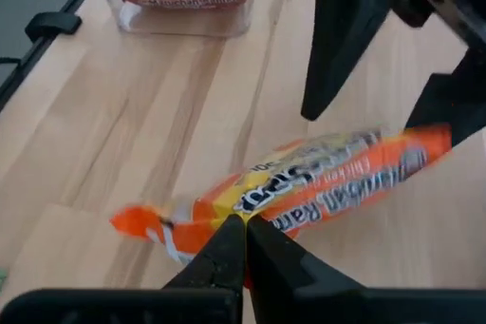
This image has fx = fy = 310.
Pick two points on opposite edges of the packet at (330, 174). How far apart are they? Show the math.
Physical span ≈ 15.1 cm
Endpoints: (159, 242), (448, 128)
Span in the image = sqrt((448 - 159)^2 + (242 - 128)^2) = 311 px
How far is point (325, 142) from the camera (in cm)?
14.0
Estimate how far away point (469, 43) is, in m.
0.157
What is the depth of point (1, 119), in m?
0.281
